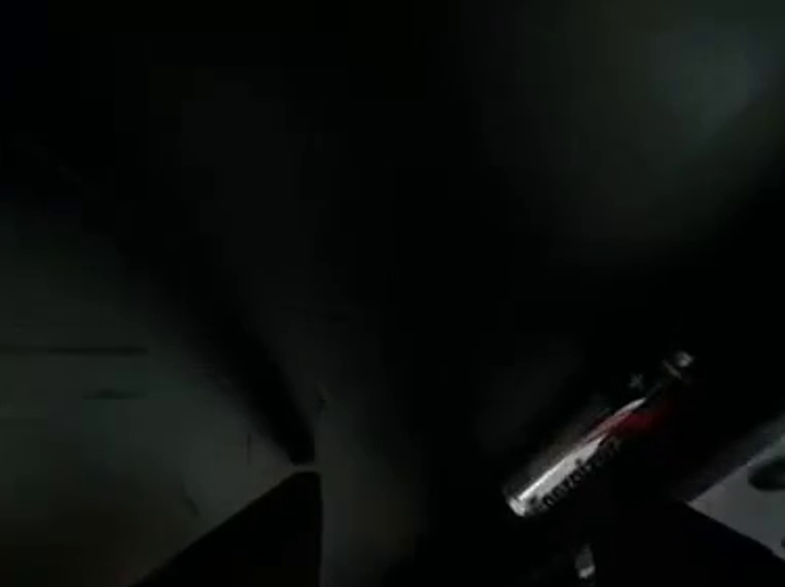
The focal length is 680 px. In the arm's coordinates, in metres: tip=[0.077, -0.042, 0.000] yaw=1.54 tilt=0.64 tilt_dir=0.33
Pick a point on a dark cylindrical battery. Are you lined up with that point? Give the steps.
Dark cylindrical battery: pixel (596, 452)
Where the gripper would land if it went straight down: (434, 438)
Error right in the image ≈ 0.028 m
Error up in the image ≈ -0.007 m
Image right, in the arm's axes = (cos(yaw), sin(yaw)) = (cos(1.54), sin(1.54)) = (0.031, 1.000)
Image up, in the arm's axes = (-sin(yaw), cos(yaw)) = (-1.000, 0.031)
Move = error right × image right + error up × image up = 0.028 × (0.031, 1.000) + (-0.007) × (-1.000, 0.031) = (0.008, 0.028) m
Target = tip + move = (0.077, -0.042) + (0.008, 0.028) = (0.085, -0.014) m
Distance to move = √(0.008² + 0.028²) = 0.029 m
Lined up (within 0.02 m)? 0.029 ≥ 0.02, so no
